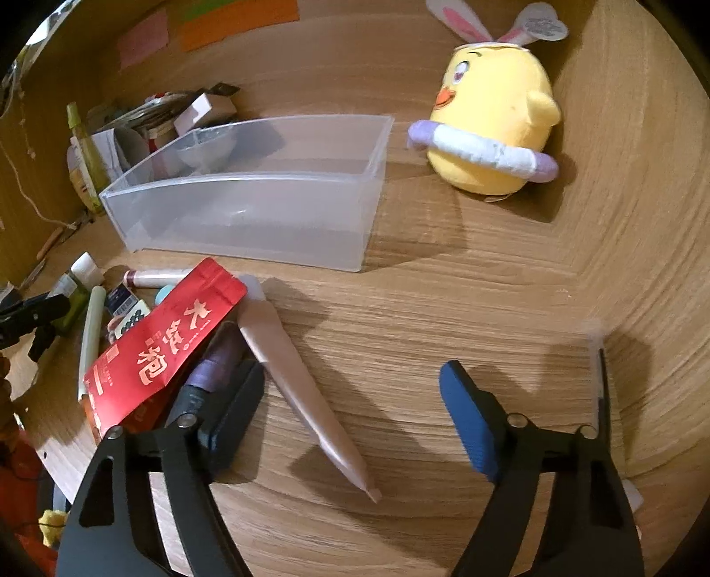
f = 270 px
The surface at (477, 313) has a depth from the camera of 0.16 m.
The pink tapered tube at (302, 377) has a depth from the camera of 0.13 m.
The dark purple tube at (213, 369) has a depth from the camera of 0.12 m.
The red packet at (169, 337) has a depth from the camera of 0.12 m.
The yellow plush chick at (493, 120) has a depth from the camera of 0.17 m.
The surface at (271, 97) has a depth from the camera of 0.32 m.
